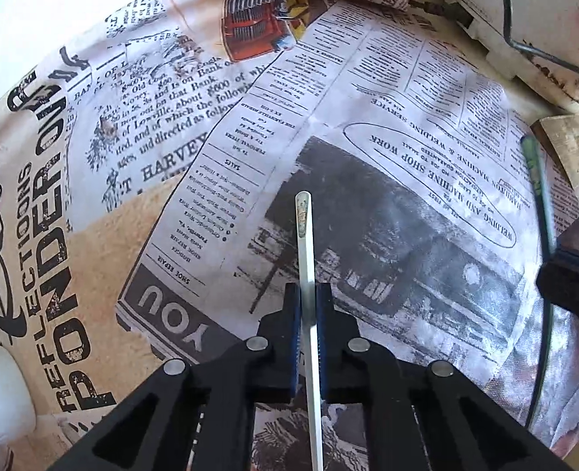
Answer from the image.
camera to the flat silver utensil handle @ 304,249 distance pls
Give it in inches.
5 inches
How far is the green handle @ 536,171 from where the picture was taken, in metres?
0.14 metres
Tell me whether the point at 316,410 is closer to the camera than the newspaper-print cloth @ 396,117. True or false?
true
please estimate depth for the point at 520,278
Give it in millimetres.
124 millimetres
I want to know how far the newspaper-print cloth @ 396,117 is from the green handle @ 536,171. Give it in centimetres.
13 centimetres
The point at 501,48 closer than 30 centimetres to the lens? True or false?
true
